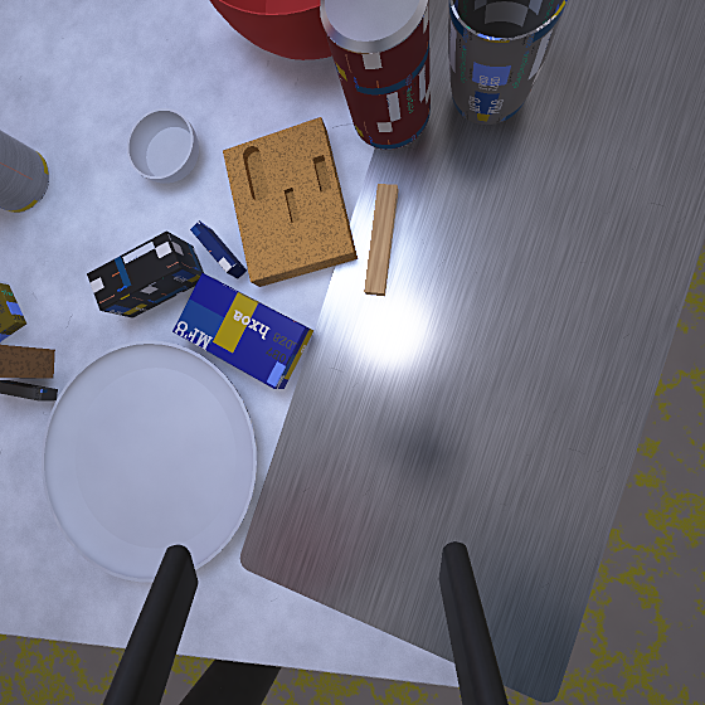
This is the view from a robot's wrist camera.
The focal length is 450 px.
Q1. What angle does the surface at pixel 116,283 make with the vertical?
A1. 90°

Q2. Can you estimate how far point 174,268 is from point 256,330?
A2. 8.3 cm

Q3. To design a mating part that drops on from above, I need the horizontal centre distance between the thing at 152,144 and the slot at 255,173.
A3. 9.5 cm

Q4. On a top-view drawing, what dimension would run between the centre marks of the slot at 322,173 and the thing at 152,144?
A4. 15.3 cm

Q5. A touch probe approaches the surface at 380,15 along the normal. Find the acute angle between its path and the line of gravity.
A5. 0°

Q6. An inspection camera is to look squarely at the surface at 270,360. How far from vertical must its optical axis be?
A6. 0°

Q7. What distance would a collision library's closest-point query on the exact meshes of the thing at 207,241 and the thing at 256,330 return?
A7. 0.9 cm

